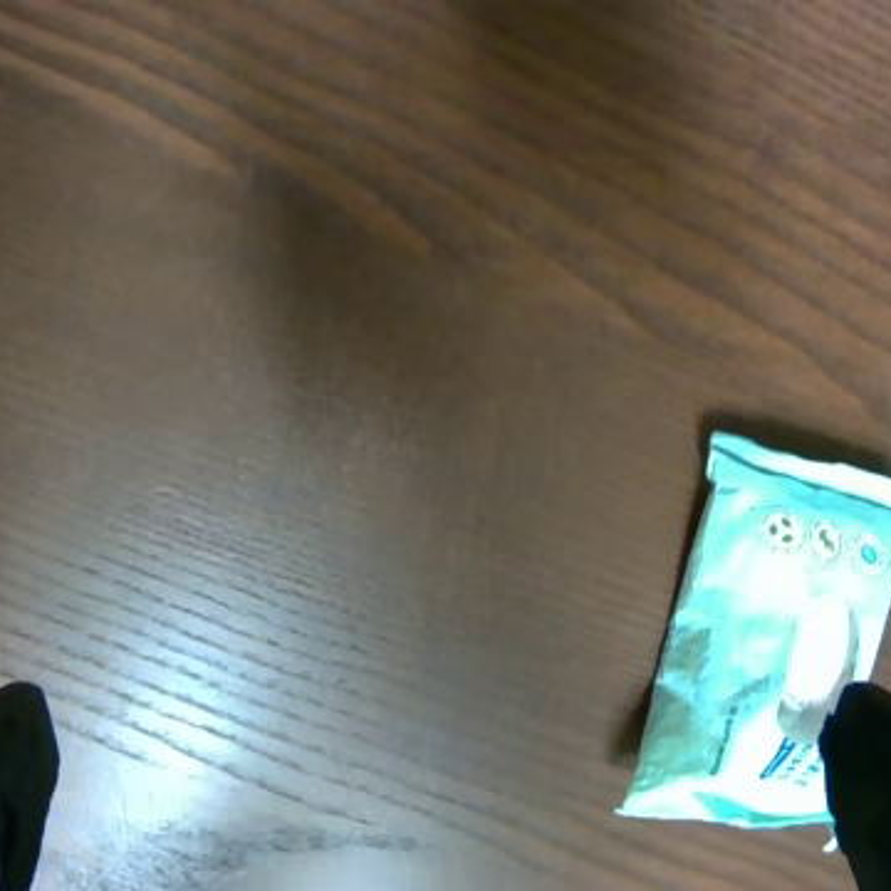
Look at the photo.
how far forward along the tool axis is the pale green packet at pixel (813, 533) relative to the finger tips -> Close to 13.7 centimetres.
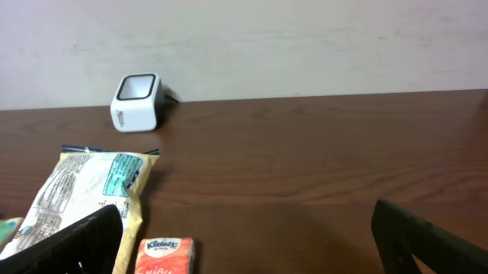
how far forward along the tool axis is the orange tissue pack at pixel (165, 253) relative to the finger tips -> Close to 8.9 centimetres.
